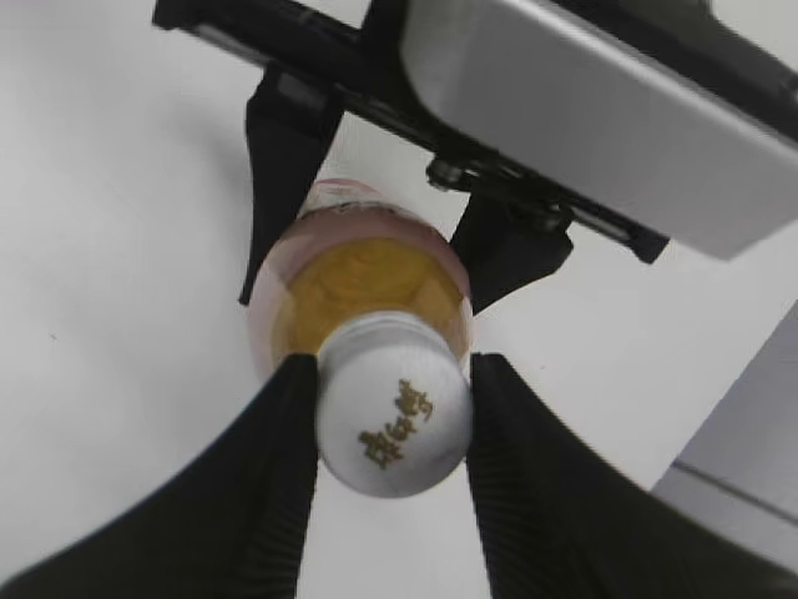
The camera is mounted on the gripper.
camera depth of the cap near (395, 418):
10.4 cm
